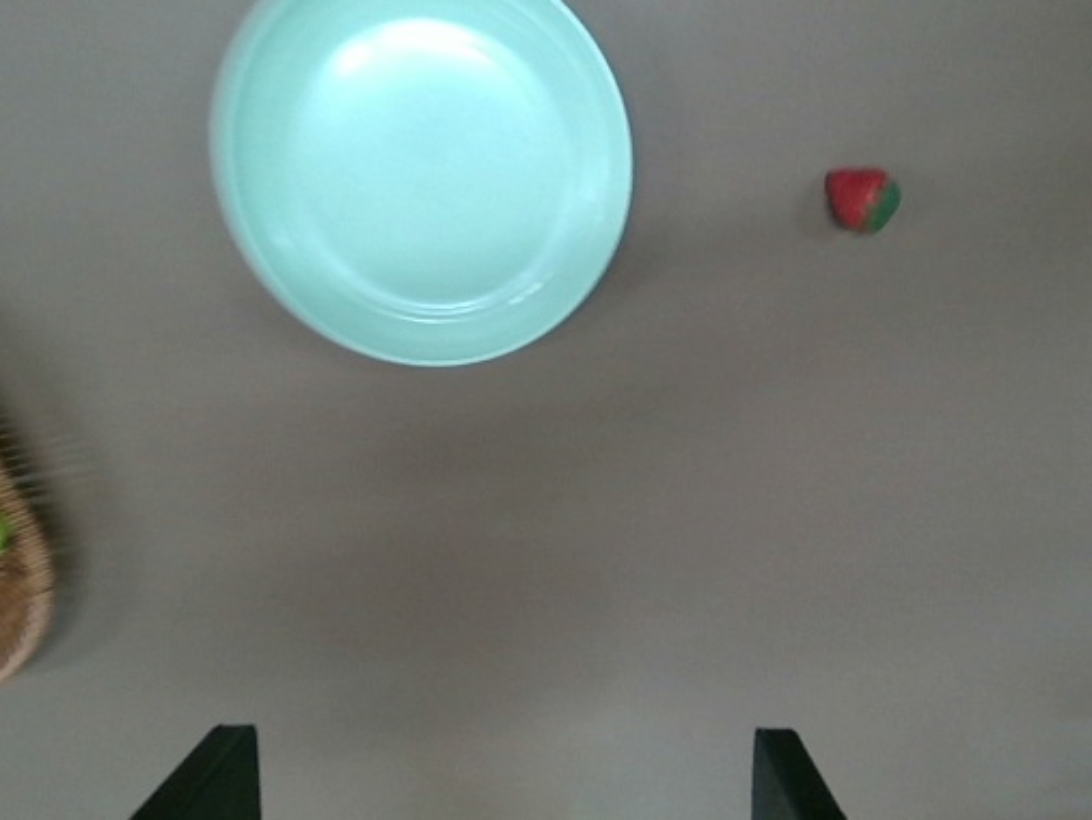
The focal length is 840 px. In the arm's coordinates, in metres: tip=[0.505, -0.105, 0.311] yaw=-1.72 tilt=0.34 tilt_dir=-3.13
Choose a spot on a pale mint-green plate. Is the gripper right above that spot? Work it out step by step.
Pale mint-green plate: pixel (421, 139)
Where the gripper would land: (507, 317)
Gap right in the picture ≈ -0.039 m
Gap up in the picture ≈ 0.088 m
Picture right, in the arm's axes = (cos(yaw), sin(yaw)) = (cos(-1.72), sin(-1.72)) = (-0.149, -0.989)
Picture up, in the arm's axes = (-sin(yaw), cos(yaw)) = (0.989, -0.149)
Move = gap right × picture right + gap up × picture up = -0.039 × (-0.149, -0.989) + 0.088 × (0.989, -0.149) = (0.093, 0.025) m
Target = tip + move = (0.505, -0.105) + (0.093, 0.025) = (0.598, -0.080) m
Distance to move = √(0.093² + 0.025²) = 0.096 m
Lined up (within 0.02 m)? 0.096 ≥ 0.02, so no
